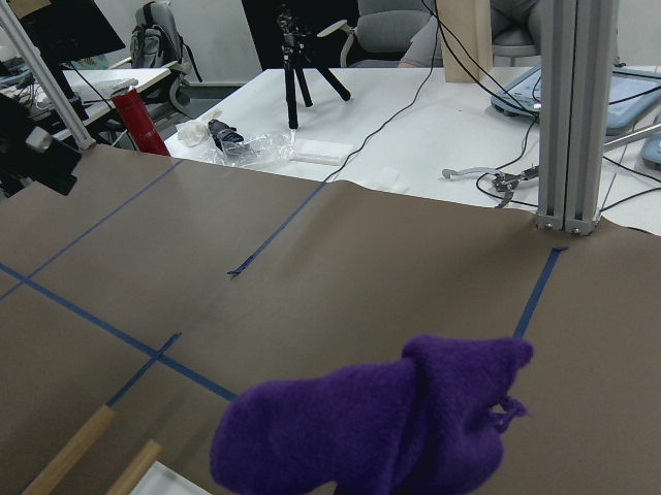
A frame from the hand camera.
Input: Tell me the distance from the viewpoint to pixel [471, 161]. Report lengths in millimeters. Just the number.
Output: 966
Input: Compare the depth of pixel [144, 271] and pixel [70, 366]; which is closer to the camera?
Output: pixel [70, 366]
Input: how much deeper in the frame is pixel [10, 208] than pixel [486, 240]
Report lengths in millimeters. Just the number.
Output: 487
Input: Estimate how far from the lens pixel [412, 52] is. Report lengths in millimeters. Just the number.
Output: 1511
